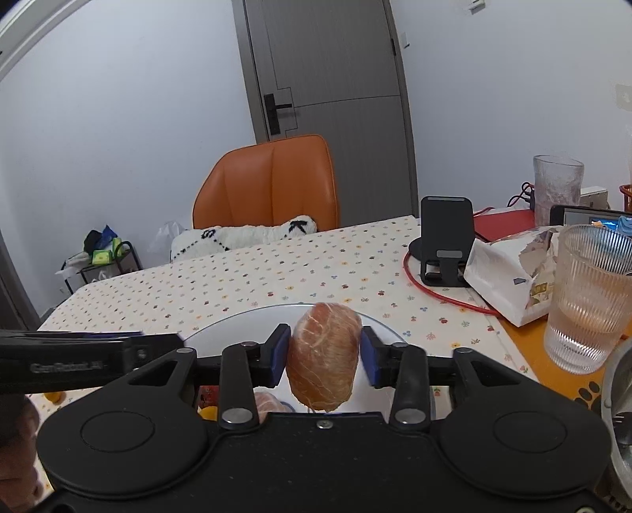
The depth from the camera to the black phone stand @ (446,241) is 31.8 cm.
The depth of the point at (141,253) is 172.7 cm.
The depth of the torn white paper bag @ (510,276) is 21.4 cm.
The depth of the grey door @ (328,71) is 138.3 cm.
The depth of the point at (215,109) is 142.2 cm.
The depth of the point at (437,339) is 23.3 cm.
